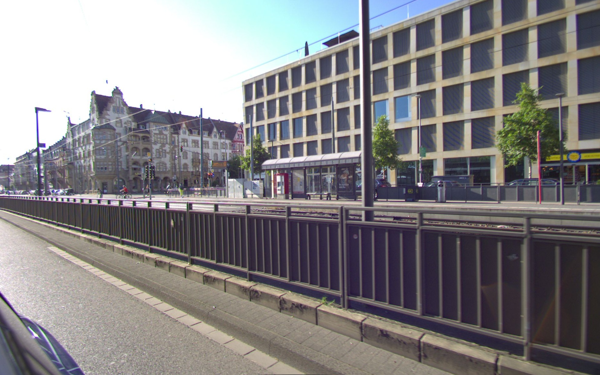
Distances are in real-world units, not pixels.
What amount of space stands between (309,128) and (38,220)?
36.3 metres

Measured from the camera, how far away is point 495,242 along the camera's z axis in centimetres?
519

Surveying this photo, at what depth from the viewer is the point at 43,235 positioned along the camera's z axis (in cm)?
957

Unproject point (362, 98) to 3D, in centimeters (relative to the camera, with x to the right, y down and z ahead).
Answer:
(64, -82, 299)

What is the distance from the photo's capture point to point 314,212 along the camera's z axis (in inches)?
614

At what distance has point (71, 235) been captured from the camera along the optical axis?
28.6 ft

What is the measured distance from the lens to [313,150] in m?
45.2

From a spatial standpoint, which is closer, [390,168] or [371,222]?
[371,222]

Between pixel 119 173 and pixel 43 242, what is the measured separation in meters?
76.7

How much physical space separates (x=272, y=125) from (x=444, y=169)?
89.9ft

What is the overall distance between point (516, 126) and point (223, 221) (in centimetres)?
2325

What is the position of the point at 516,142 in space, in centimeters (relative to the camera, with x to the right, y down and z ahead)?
(1585, -303, 2238)

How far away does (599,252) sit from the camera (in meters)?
4.33

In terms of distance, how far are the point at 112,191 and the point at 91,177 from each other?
829 centimetres

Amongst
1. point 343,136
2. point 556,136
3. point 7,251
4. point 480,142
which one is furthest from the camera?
point 343,136

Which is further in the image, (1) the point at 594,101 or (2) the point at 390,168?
(2) the point at 390,168

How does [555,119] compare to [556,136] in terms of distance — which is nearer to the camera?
[556,136]

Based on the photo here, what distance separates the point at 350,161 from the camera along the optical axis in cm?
1802

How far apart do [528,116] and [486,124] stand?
8.69 m

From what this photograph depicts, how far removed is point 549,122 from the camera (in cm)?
2153

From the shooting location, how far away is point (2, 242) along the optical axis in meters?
8.86

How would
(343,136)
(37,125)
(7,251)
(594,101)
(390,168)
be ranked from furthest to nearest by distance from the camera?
1. (343,136)
2. (390,168)
3. (594,101)
4. (37,125)
5. (7,251)

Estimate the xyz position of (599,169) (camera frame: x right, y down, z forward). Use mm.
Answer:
(24986, -1371, 25610)
